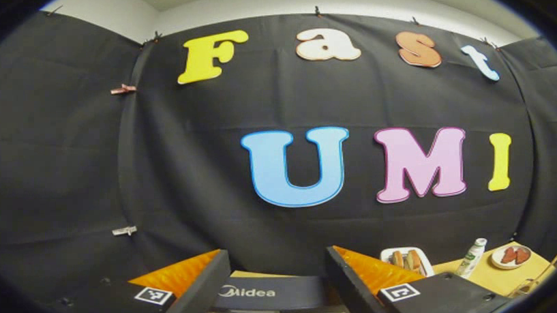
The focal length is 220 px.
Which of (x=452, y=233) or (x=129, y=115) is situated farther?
(x=129, y=115)

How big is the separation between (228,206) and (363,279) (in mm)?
698

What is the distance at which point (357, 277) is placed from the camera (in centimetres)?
8.6

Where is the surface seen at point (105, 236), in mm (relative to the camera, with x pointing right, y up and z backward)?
(-694, -355, -609)

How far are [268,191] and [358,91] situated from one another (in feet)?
1.611

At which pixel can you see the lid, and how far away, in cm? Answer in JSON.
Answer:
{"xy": [275, 294], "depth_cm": 12.2}

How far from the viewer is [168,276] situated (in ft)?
0.274

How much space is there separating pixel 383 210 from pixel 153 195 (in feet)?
2.880

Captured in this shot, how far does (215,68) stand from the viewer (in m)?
0.731

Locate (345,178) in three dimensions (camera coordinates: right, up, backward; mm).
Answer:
(220, -80, -682)

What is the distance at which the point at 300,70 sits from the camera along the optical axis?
69.9 cm

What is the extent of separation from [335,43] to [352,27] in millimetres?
128

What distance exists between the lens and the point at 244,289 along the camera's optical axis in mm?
126

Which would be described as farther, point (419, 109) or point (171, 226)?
point (171, 226)

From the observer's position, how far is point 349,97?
0.675m

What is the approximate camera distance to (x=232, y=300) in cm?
11.6

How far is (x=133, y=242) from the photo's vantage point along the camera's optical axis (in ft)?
2.429
